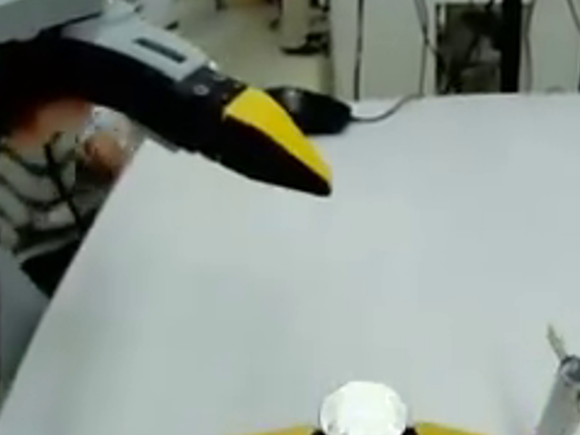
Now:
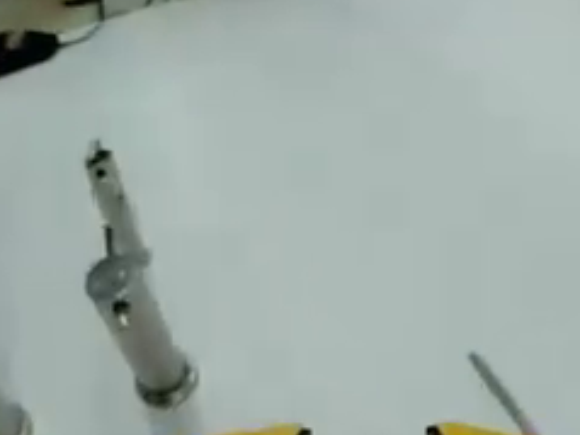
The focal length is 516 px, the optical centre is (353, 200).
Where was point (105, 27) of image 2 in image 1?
[404, 108]
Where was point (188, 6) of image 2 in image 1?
[487, 101]
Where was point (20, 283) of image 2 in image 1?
out of view
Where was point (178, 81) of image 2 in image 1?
[522, 208]
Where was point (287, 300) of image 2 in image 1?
out of view
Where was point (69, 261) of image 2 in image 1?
out of view
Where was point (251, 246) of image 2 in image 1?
out of view
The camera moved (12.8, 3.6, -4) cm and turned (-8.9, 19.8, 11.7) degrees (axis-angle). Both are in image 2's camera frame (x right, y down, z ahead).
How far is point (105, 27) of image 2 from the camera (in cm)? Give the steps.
In image 1: (404, 108)
Lens distortion: too large to triangulate
Depth by eye ≈ 50.4 cm
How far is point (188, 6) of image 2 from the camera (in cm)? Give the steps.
In image 1: (487, 101)
Lens distortion: too large to triangulate
Depth by eye ≈ 53.7 cm
